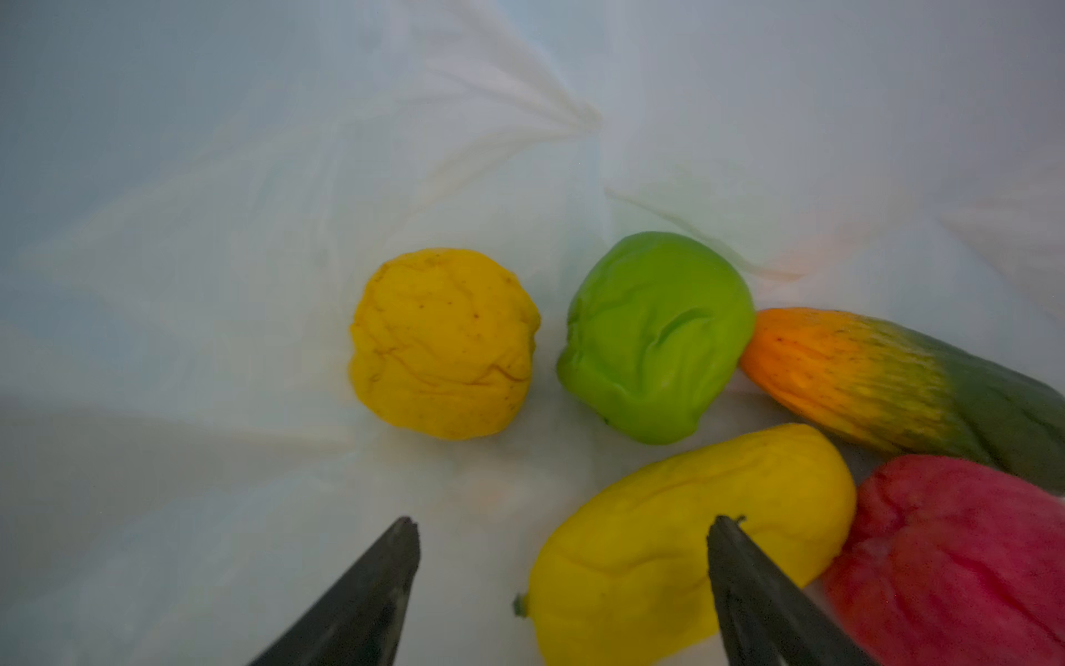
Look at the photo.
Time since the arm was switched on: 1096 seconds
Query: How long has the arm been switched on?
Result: 1096 seconds
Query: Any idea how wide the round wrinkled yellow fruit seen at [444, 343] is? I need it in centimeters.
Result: It measures about 6.6 centimeters.
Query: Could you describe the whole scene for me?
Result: Several colourful objects that look like fruits or vegetables lie on a pale, creased, sheet-like surface. There are yellow, green and pinkish-red ones, plus a long one that fades from orange to dark green. Two dark gripper fingers reach in from the bottom edge.
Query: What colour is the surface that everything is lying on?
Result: It is a pale greyish white.
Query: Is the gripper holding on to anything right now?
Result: No, it doesn't appear to be.
